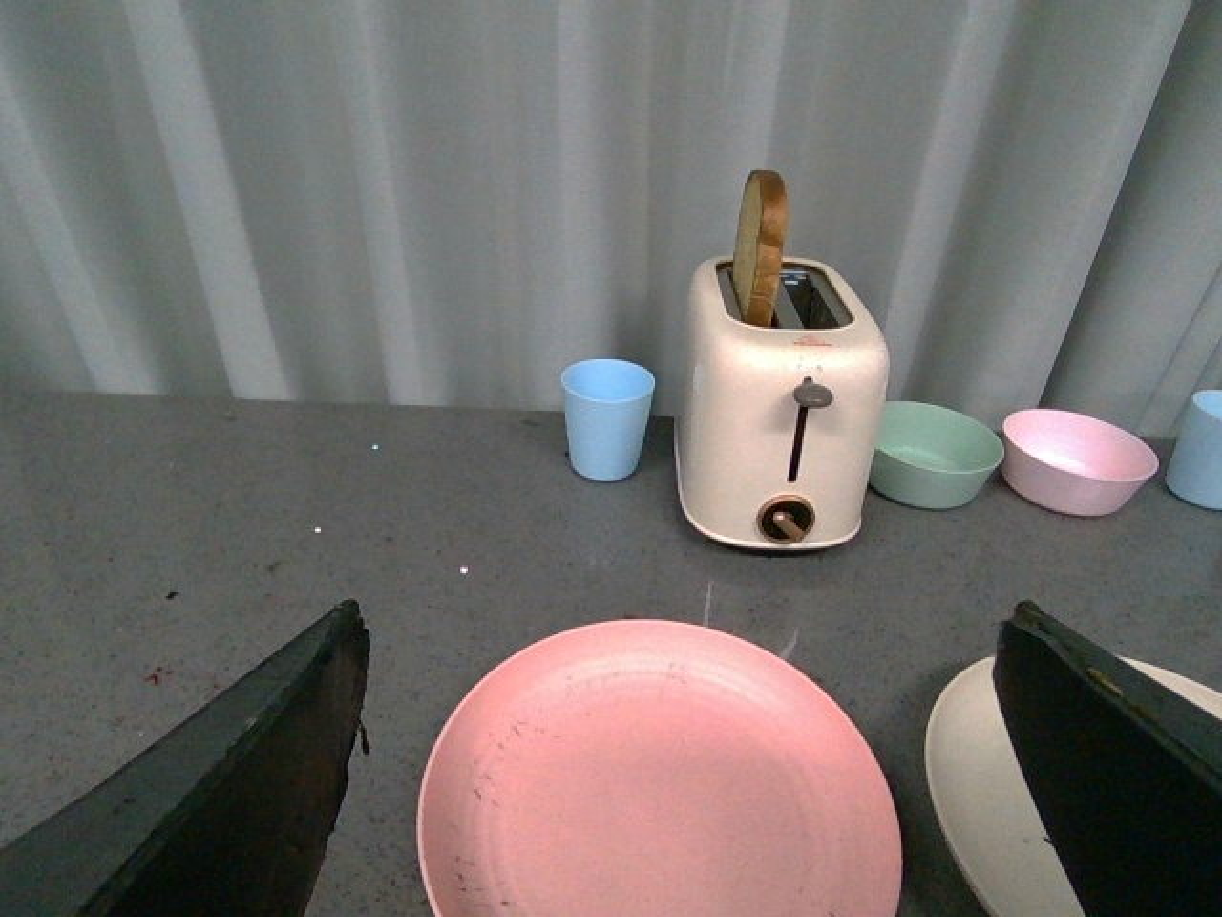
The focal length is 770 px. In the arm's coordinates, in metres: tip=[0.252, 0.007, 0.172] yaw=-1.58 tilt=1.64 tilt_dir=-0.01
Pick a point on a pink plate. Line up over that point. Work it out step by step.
Pink plate: pixel (659, 774)
Going straight down, the gripper lands: below the picture
Offset right in the picture ~ 0.024 m
Offset up in the picture ~ 0.206 m
Picture right, in the arm's axes = (cos(yaw), sin(yaw)) = (cos(-1.58), sin(-1.58)) = (-0.009, -1.000)
Picture up, in the arm's axes = (-sin(yaw), cos(yaw)) = (1.000, -0.009)
Move = offset right * picture right + offset up * picture up = 0.024 * (-0.009, -1.000) + 0.206 * (1.000, -0.009) = (0.206, -0.026) m
New position = tip + move = (0.252, 0.007) + (0.206, -0.026) = (0.458, -0.019) m
Distance to move = sqrt(0.206**2 + (-0.026)**2) = 0.208 m
Lined up to begin with (within 0.02 m)? 0.208 >= 0.02, so no
